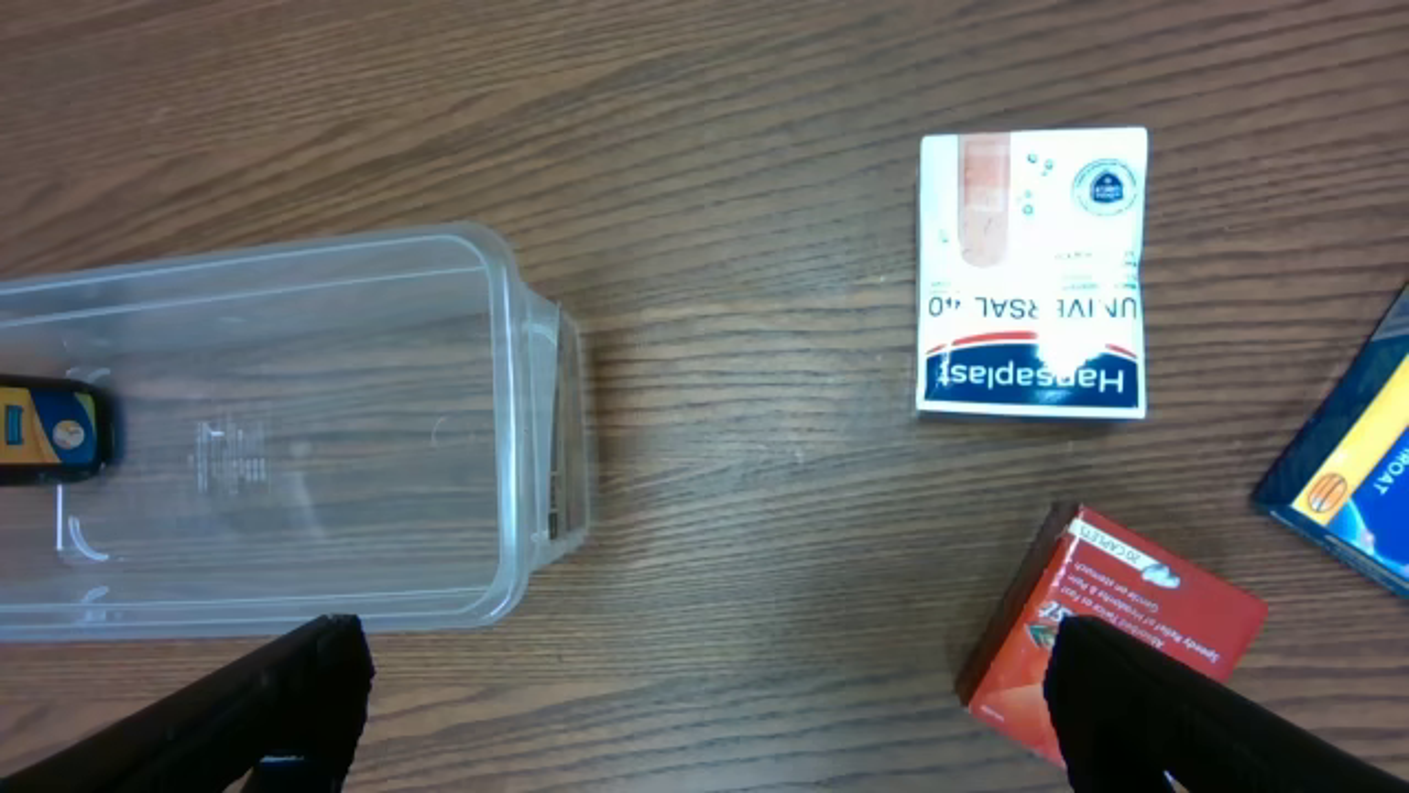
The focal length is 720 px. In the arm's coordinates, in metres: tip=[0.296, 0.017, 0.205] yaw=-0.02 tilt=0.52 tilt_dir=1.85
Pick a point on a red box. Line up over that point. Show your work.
Red box: at (1093, 571)
Spot straight below the gripper: (783, 509)
Offset right in the picture ≈ 0.111 m
Offset up in the picture ≈ -0.017 m
Picture right, in the arm's axes = (cos(yaw), sin(yaw)) = (cos(-0.02), sin(-0.02)) = (1.000, -0.020)
Picture up, in the arm's axes = (-sin(yaw), cos(yaw)) = (0.020, 1.000)
Move = offset right × picture right + offset up × picture up = 0.111 × (1.000, -0.020) + (-0.017) × (0.020, 1.000) = (0.111, -0.019) m
New position = tip + move = (0.296, 0.017) + (0.111, -0.019) = (0.407, -0.002) m
Distance to move = √(0.111² + (-0.019)²) = 0.113 m
Lined up already (within 0.02 m)? 0.113 ≥ 0.02, so no
